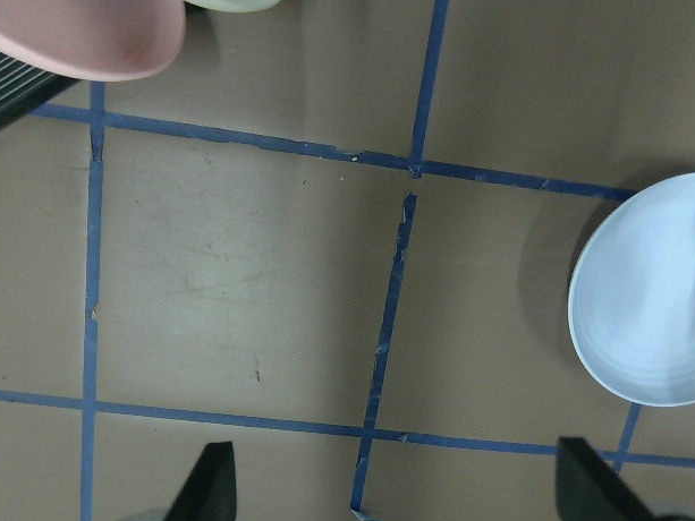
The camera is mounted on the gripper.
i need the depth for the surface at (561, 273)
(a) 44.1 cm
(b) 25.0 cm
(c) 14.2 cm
(a)
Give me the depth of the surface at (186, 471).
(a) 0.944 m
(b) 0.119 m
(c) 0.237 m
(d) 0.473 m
(d)
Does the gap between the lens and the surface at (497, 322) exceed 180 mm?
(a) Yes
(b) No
(a)
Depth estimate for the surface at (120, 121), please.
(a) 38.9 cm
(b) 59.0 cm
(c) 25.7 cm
(a)
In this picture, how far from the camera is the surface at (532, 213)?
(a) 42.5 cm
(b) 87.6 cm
(a)
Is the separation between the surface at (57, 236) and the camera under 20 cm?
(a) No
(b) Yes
(a)
